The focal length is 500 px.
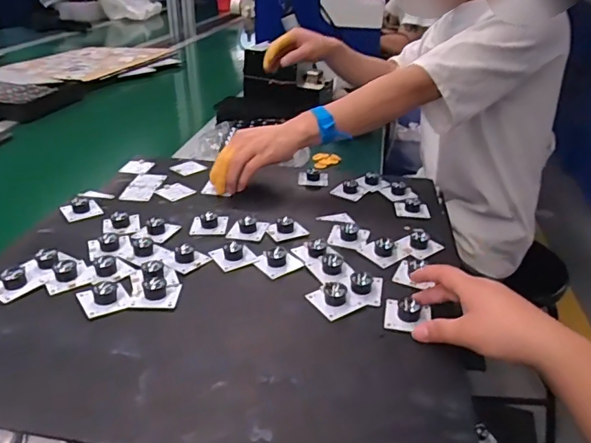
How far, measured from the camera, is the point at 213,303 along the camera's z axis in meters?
0.48

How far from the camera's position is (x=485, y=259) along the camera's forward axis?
1011 millimetres

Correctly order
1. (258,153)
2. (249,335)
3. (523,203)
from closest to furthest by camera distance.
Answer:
1. (249,335)
2. (258,153)
3. (523,203)

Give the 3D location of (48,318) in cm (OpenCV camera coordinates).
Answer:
(-22.2, 8.8, 45.3)

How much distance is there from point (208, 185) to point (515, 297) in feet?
1.50

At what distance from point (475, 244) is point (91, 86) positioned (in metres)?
1.03

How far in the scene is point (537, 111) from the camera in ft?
3.06

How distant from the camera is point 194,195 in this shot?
0.71m

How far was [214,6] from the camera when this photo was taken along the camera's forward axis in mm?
2172

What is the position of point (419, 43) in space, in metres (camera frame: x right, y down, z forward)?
(0.279, -0.399, 1.131)

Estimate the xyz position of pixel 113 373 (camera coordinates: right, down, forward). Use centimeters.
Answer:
(-14.2, 11.9, 39.6)

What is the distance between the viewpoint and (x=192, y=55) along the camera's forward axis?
7.276 feet

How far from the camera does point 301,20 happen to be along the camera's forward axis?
130.4 cm

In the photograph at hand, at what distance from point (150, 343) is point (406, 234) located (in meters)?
0.32

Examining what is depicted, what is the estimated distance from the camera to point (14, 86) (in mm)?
1195

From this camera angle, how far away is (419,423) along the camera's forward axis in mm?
370

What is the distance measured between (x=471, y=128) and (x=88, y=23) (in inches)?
89.47

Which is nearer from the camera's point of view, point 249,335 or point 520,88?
point 249,335

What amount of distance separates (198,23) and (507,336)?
2.09 metres

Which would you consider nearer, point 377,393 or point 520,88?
point 377,393

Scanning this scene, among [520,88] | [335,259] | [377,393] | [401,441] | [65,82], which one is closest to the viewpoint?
[401,441]

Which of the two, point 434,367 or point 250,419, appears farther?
point 434,367

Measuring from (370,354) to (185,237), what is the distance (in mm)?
269
